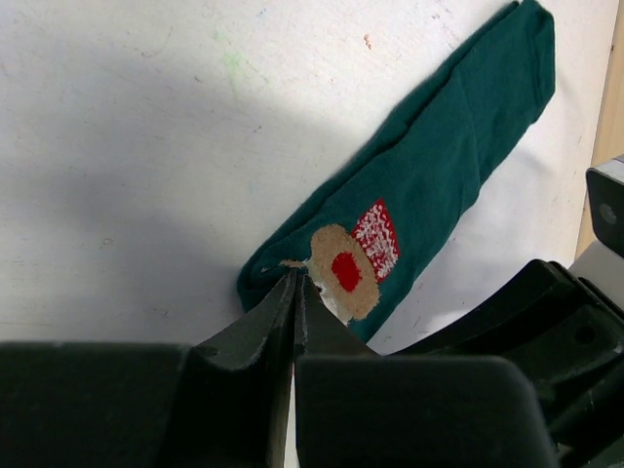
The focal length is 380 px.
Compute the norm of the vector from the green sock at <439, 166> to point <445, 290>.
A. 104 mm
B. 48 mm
A
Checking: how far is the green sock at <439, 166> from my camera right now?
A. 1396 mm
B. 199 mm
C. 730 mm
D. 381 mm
B
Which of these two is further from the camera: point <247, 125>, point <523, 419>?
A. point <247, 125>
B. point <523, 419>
A
